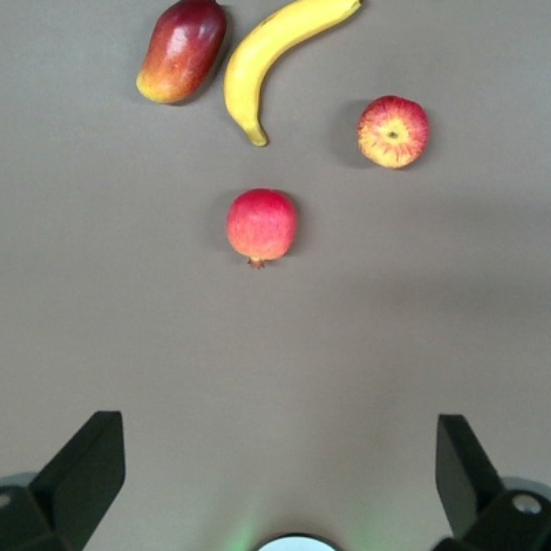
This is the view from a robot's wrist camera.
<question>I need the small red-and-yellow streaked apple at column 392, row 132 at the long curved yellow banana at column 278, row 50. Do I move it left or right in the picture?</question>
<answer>left</answer>
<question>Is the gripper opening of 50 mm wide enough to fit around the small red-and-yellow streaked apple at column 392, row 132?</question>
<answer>no</answer>
